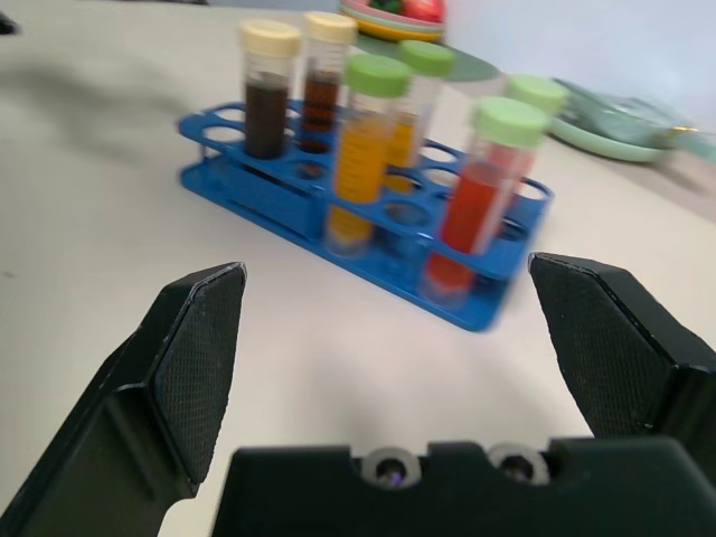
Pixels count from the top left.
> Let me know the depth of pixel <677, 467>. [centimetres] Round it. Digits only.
5
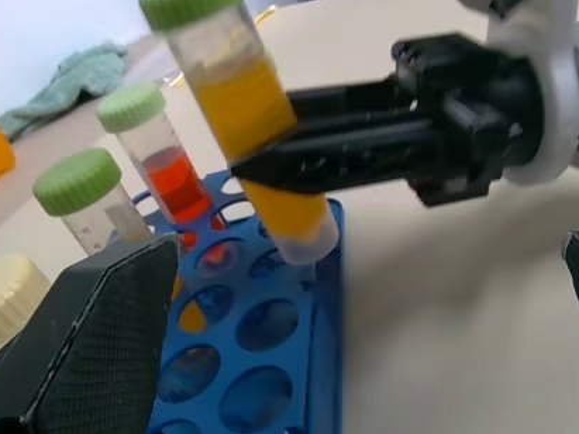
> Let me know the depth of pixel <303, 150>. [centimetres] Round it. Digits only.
19
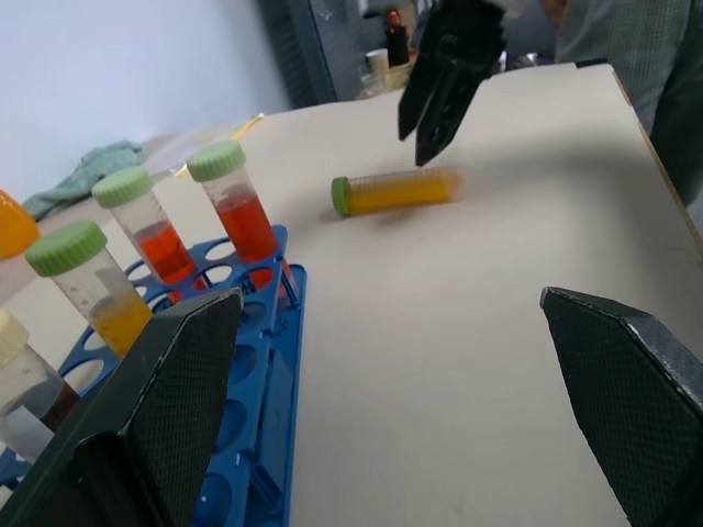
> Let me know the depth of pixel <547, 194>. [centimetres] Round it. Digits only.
34
